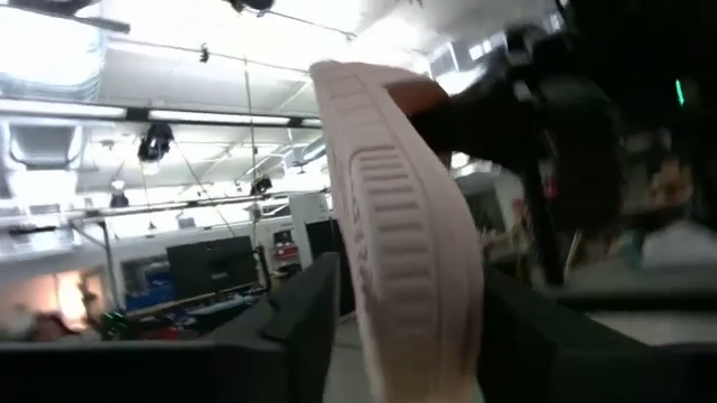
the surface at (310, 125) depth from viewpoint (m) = 3.241
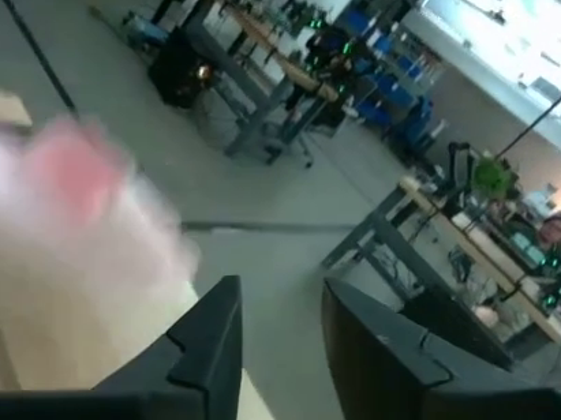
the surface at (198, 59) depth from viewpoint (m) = 3.354
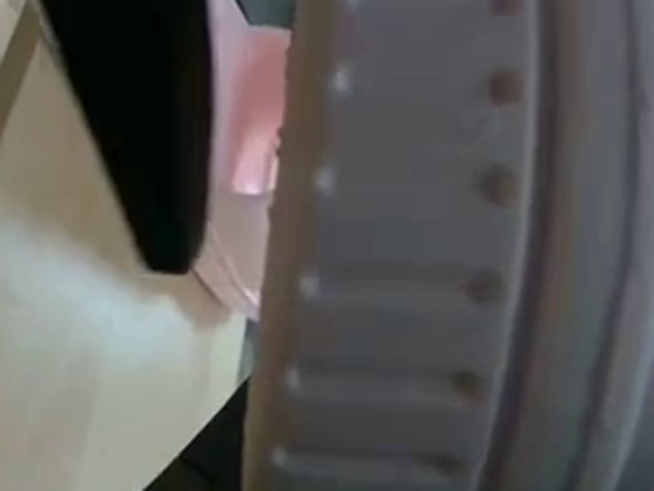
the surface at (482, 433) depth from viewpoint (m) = 0.060
